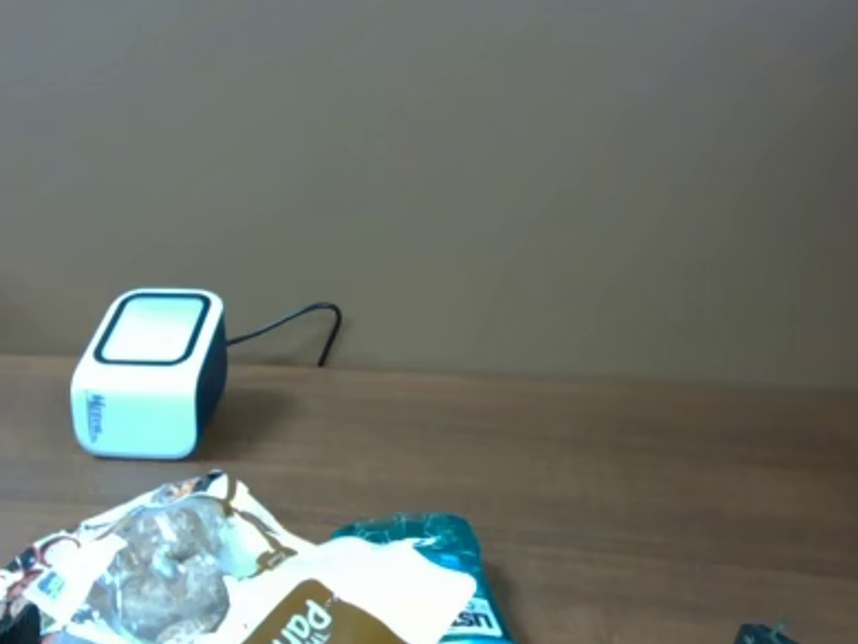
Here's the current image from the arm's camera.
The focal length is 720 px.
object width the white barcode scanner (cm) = 10.5
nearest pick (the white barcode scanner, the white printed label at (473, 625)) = white printed label
